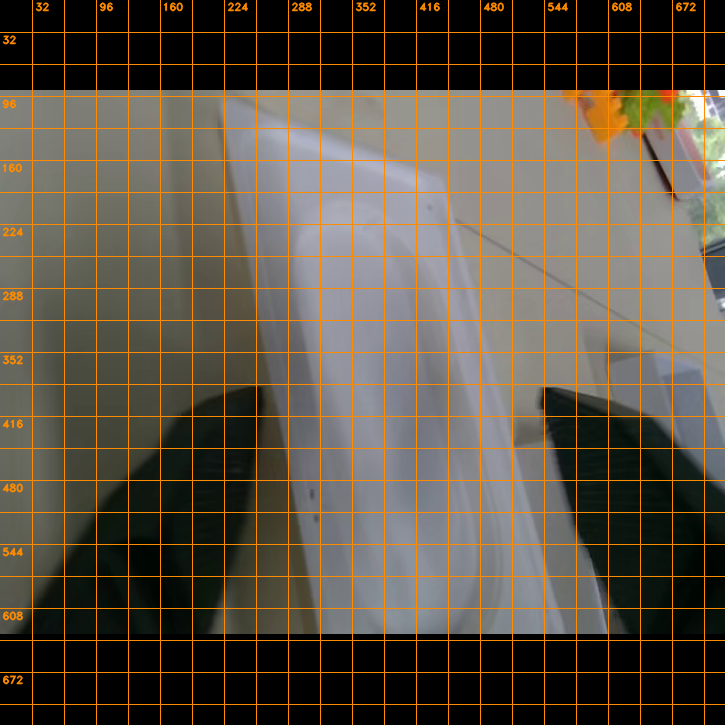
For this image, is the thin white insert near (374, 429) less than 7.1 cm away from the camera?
No.
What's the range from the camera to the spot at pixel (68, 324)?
About 8.2 cm.
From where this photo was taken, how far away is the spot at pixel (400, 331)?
About 14.1 cm.
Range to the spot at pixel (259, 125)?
About 12.5 cm.
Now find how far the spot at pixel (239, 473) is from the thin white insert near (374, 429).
About 4.6 cm.
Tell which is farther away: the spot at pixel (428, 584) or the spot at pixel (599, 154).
The spot at pixel (599, 154).
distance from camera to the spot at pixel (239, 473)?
About 8.3 cm.
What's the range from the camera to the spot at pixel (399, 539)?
About 11.6 cm.
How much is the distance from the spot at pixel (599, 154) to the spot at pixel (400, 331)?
About 34.2 cm.
